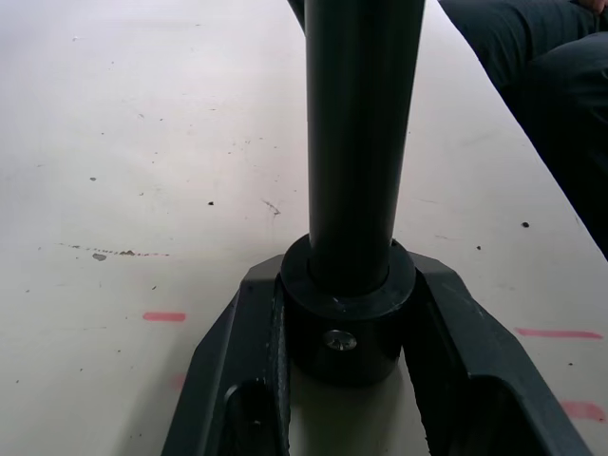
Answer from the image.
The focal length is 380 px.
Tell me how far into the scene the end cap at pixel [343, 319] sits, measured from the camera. I'd estimate 2.7 inches.
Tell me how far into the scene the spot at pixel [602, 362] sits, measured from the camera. I'd estimate 3.7 inches.
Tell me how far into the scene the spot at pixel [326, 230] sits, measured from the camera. I'd estimate 2.7 inches.
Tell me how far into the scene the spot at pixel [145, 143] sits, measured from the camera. I'd estimate 6.1 inches.
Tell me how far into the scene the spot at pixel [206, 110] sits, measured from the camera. I'd estimate 6.8 inches.
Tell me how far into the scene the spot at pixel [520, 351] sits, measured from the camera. I'd estimate 2.4 inches.
